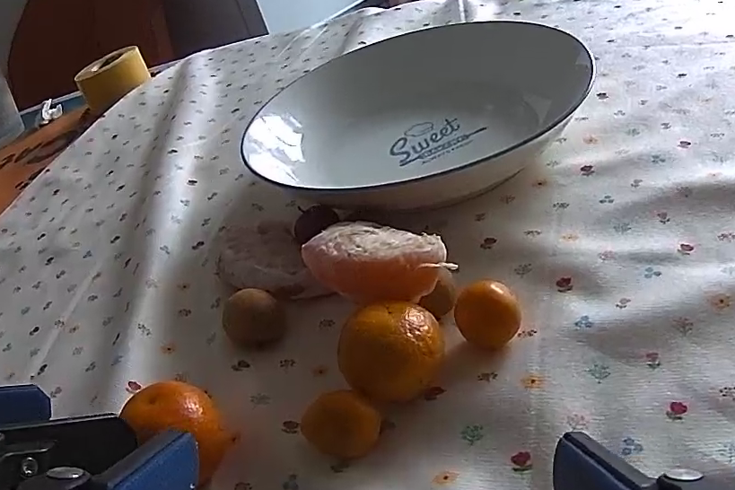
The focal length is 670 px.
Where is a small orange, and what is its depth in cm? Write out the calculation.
Location: (342, 423)
Endpoints: (311, 404), (373, 446)
Span in pixels = sqrt((373 - 311)^2 + (446 - 404)^2) = 75 px
Actual span: about 2.6 cm
Depth = focal length * actual span / span in pixels = 670 * 2.6 / 75 = 23.2 cm
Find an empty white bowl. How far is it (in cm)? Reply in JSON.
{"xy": [354, 117], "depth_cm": 43.1}
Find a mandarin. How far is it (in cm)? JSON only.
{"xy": [174, 408], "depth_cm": 23.2}
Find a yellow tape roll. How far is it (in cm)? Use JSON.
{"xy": [111, 75], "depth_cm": 66.2}
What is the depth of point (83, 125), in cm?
68.7
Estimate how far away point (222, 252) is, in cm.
32.3
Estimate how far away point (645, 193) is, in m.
0.297
